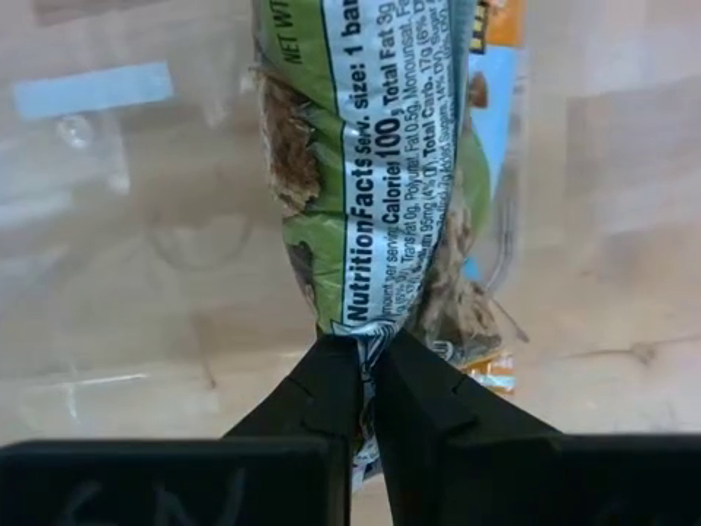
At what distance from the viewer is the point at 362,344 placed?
89 mm

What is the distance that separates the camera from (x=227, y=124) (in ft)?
0.427

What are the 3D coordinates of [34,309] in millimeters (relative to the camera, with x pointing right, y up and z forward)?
(-102, -15, 148)

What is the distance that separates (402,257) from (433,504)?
0.041 m

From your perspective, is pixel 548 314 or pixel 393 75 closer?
pixel 393 75

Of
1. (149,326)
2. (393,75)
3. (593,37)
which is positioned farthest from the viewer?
(149,326)

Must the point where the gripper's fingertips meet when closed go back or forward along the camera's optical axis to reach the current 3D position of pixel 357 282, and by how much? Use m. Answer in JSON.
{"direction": "back", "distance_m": 0.021}

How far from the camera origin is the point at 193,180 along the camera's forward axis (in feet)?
0.445

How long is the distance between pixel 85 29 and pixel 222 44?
1.38 inches

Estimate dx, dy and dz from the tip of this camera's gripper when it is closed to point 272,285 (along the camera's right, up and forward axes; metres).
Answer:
(-0.031, 0.012, 0.042)

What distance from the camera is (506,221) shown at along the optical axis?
148mm

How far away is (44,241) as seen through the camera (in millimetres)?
139

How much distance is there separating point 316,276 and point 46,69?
97 mm

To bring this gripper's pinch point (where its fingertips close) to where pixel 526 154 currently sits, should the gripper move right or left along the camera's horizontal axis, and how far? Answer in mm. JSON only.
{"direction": "right", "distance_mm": 45}

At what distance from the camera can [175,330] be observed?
15.5 centimetres

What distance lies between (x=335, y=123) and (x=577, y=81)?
0.088m

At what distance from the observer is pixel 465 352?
4.52 inches

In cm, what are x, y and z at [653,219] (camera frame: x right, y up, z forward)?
(9.4, 1.3, 15.1)

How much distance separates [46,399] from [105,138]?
9.8cm

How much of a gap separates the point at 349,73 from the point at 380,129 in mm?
10

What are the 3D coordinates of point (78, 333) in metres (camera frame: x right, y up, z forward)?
(-0.091, -0.024, 0.153)

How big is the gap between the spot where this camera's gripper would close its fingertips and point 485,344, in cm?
2.9

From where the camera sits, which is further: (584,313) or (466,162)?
(584,313)

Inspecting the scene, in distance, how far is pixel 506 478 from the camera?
0.145 ft

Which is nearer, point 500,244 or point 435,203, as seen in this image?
point 435,203

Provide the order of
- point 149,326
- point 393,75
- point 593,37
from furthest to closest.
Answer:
point 149,326, point 593,37, point 393,75

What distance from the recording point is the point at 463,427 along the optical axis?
0.201 feet
